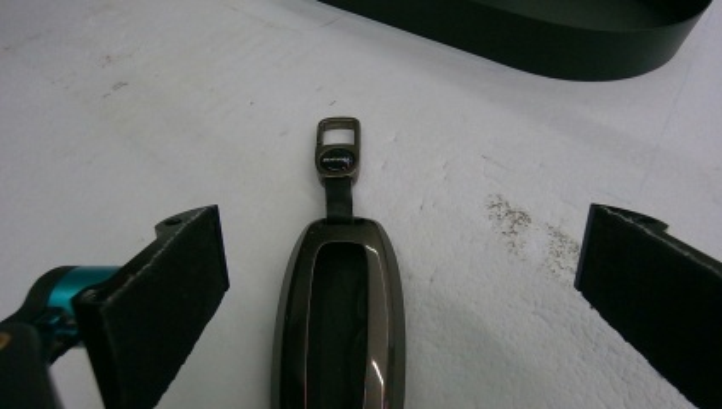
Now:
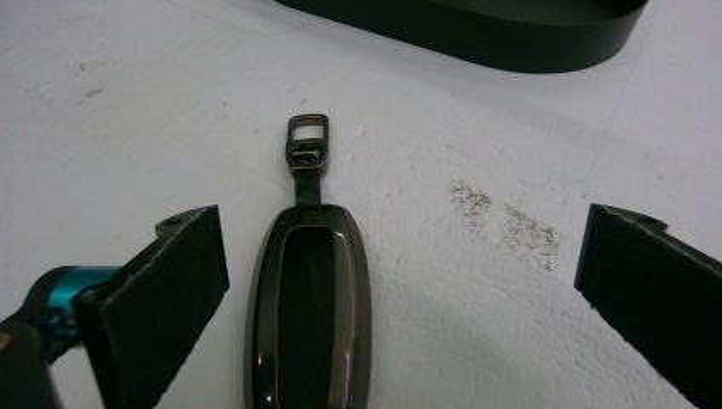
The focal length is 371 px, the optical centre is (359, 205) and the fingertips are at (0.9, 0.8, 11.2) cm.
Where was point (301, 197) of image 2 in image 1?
[332, 209]
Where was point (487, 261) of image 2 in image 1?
[527, 286]
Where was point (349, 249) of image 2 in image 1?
[383, 267]
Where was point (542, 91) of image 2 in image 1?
[586, 100]
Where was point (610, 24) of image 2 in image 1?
[661, 31]
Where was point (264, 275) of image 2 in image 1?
[294, 291]
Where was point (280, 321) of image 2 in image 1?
[310, 343]
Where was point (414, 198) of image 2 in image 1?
[449, 213]
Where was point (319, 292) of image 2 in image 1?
[350, 312]
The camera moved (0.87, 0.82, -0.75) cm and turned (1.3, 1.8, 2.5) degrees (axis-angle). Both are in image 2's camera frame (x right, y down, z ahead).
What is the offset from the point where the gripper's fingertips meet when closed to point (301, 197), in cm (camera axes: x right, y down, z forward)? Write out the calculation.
Match in image 1: (332, 209)
Lens distortion: small
Corrected for the turn = (332, 209) rotated by (-1.3, -1.8, -2.5) degrees = (321, 219)
Disparity in y = 219 - 197 = 22 px
Pixels from centre = 219 - 205 = 14 px
Depth = (focal length * move down - pixels from centre * move ahead) / disparity = (371 * 0.82 - 14 * (-0.75)) / 22 = (304.22 - (-10.5)) / 22 = 314.72 / 22 = 14.3 cm
Right of the camera = (x - centre x) * depth / focal length = (301 - 359) * 14.3 / 371 = -2.2 cm
Down from the camera = (y - centre y) * depth / focal length = (197 - 205) * 14.3 / 371 = -0.3 cm
Offset = (right, down, depth) - fingertips = (-2.2, -0.3, 14.3) - (0.9, 0.8, 11.2) = (-3.1, -1.1, 3.1) cm
Between the fingers? no
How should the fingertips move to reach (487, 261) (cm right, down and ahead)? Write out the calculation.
Match in image 1: (527, 286)
Lens distortion: small
Corrected for the turn = (527, 286) rotated by (-1.3, -1.8, -2.5) degrees = (517, 287)
Disparity in x = 517 - 487 = 30 px
Pixels from centre = 517 - 359 = 158 px
Depth = (focal length * move right - pixels from centre * move ahead) / disparity = (371 * 0.87 - 158 * (-0.75)) / 30 = (322.77 - (-118.5)) / 30 = 441.27 / 30 = 14.7 cm
Right of the camera = (x - centre x) * depth / focal length = (487 - 359) * 14.7 / 371 = 5.1 cm
Down from the camera = (y - centre y) * depth / focal length = (261 - 205) * 14.7 / 371 = 2.2 cm
Offset = (right, down, depth) - fingertips = (5.1, 2.2, 14.7) - (0.9, 0.8, 11.2) = (4.2, 1.4, 3.5) cm
Between the fingers? no
